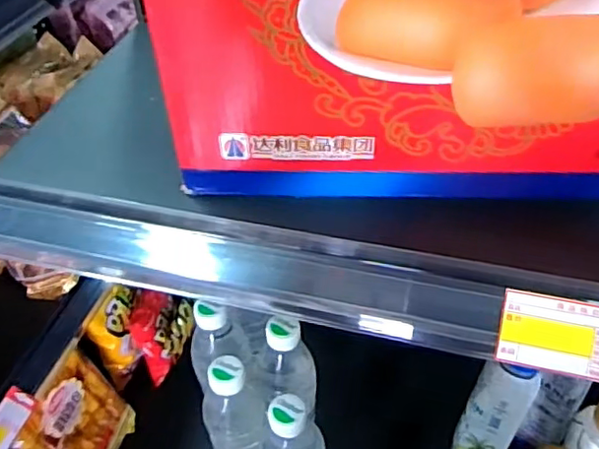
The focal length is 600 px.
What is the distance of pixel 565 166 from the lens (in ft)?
1.144

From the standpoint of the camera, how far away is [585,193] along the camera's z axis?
372mm

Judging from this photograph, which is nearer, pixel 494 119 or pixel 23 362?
pixel 494 119

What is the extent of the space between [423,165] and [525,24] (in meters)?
0.094

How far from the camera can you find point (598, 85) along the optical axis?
313 millimetres

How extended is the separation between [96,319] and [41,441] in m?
0.266

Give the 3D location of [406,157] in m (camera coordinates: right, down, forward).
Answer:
(0.061, -0.039, 0.350)

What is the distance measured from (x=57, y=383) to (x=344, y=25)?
1.068 meters

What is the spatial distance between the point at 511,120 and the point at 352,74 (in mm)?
91

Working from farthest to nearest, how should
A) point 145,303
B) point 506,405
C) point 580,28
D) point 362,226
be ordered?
point 145,303, point 506,405, point 362,226, point 580,28

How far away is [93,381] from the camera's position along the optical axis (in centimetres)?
122.9

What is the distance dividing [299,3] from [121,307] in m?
1.140

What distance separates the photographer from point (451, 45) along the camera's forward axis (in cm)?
30.3

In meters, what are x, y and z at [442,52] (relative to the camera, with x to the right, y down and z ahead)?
(0.072, -0.086, 0.305)

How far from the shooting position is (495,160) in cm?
34.8

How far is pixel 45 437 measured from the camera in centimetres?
113.0

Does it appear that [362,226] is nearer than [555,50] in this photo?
No

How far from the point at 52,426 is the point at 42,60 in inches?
26.69

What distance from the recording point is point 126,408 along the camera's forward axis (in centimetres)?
132.8

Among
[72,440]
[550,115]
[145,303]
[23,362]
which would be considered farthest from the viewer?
[145,303]

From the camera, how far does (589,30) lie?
294 millimetres

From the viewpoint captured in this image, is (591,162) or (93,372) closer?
(591,162)

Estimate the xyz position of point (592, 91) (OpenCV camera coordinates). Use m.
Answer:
(0.151, -0.069, 0.316)
